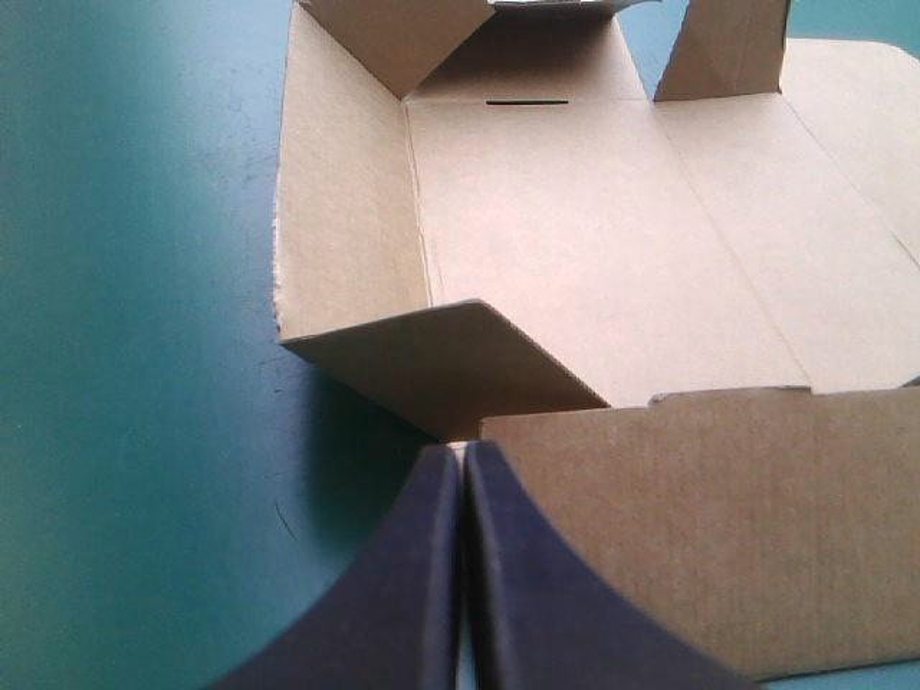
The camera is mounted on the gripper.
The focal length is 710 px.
- How far should the end effector advance along its axis to be level with the box at 519,236?
- About 30.1 cm.
- Find the left/right offset of the box at 519,236 relative to the tips of the gripper.
- 3.9 cm right.
